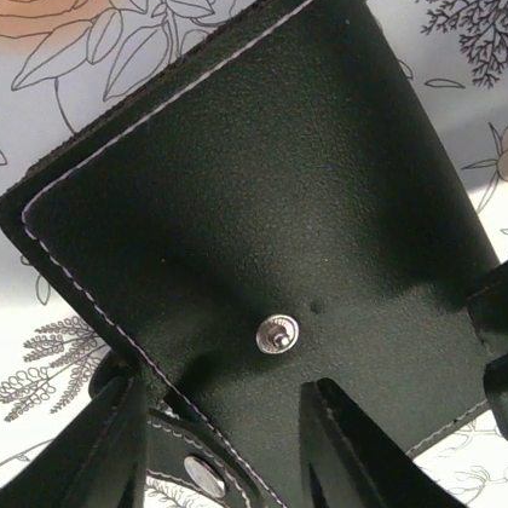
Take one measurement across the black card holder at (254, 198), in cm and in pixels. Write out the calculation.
Real size ≈ 7.4 cm
Edges: (139, 375), (443, 151)
Apparent size = √((443 − 139)² + (375 − 151)²) = 378 px
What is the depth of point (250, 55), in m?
0.08
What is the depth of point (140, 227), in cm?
8.8
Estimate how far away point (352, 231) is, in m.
0.10
